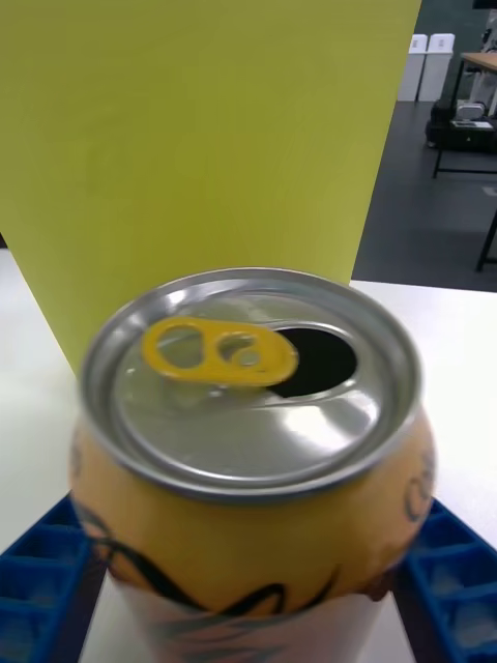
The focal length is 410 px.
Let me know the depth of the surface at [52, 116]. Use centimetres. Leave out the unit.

11

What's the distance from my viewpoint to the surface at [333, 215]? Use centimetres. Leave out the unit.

16

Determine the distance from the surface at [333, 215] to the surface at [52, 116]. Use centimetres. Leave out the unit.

10

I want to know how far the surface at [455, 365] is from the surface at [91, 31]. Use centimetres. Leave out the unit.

23

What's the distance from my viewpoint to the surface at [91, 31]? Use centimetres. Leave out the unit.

10

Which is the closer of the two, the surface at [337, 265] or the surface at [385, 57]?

surface at [385, 57]

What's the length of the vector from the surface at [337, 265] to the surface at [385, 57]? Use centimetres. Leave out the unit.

8

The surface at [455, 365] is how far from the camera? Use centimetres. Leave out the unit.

24

